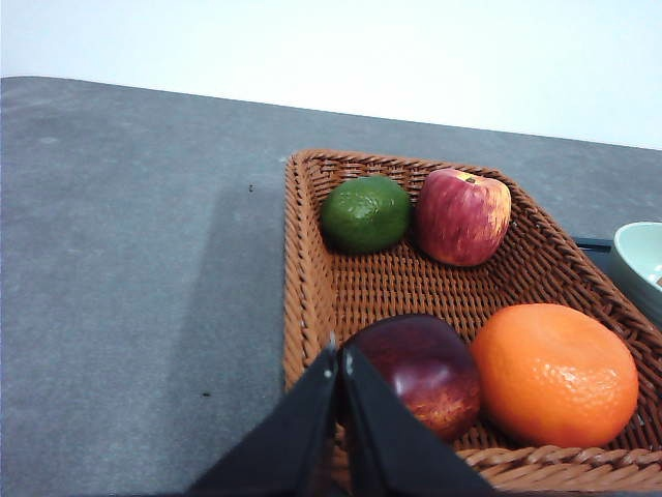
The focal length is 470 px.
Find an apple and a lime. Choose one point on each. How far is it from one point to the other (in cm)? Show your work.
Apple: pixel (462, 207), depth ~ 33.4 cm
Lime: pixel (366, 211), depth ~ 33.6 cm
Gap in the image plane ~ 6.8 cm
Depth gap = 33.6 - 33.4 = 0.2 cm
Distance = sqrt(gap in the image plane**2 + depth gap**2) = sqrt(6.8**2 + 0.2**2) = 6.8 cm
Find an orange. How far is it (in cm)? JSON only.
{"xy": [560, 383], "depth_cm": 20.7}
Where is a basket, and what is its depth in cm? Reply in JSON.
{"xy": [338, 292], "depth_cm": 32.5}
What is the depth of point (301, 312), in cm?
22.1
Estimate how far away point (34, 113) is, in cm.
53.9
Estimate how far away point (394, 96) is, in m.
0.708
